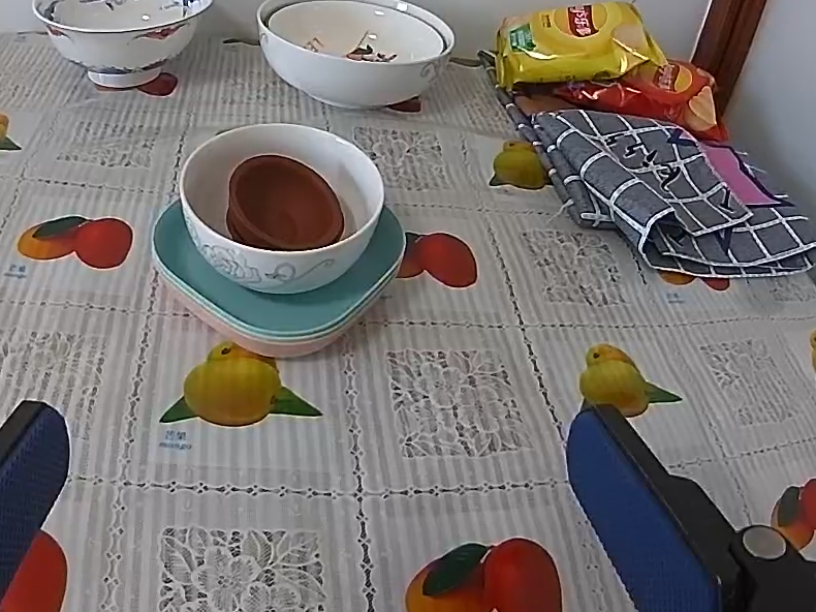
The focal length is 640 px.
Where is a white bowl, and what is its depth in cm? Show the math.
Location: (354, 178)
Edge pixels: (183, 208), (381, 208)
Size in pixels = 381 - 183 = 198 px
True size: about 12.0 cm
Distance from the camera = focal length * true size / size in pixels = 640 * 12.0 / 198 = 38.8 cm
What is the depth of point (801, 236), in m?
0.461
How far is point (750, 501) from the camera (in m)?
0.309
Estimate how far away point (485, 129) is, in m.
0.607
